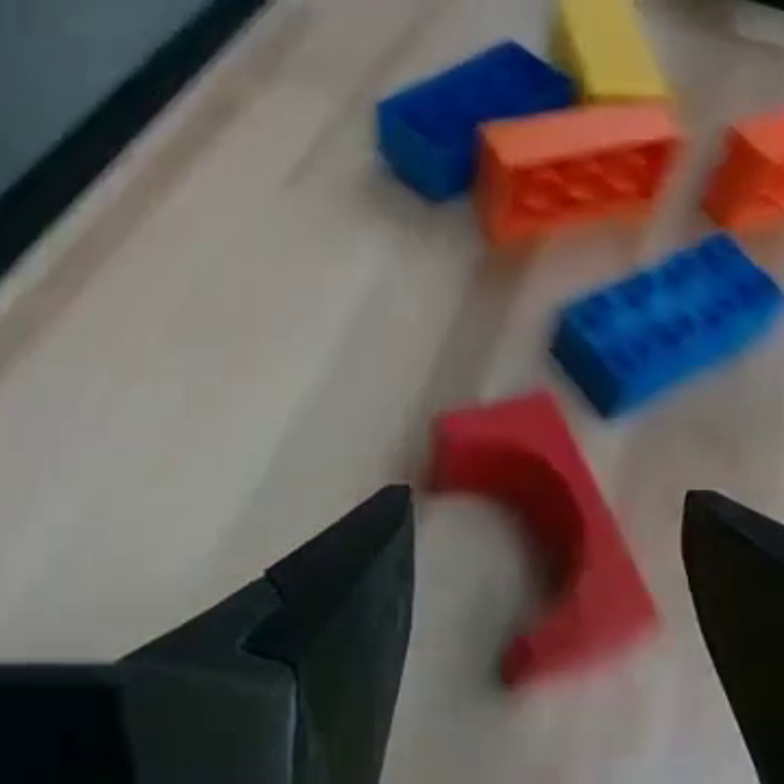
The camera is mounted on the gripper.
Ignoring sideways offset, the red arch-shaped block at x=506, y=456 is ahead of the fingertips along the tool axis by 58 mm.
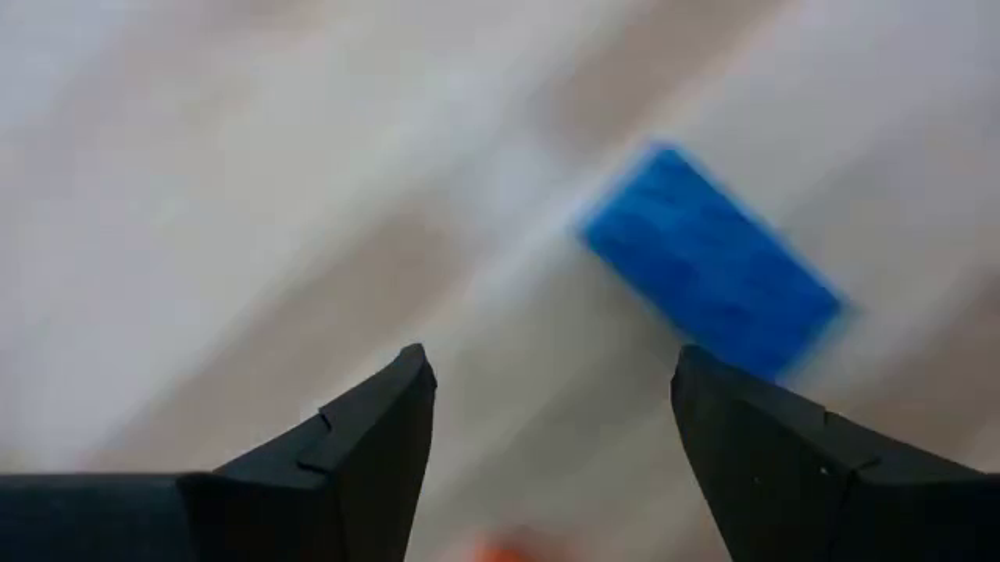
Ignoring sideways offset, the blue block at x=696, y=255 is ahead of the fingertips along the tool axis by 19 mm.
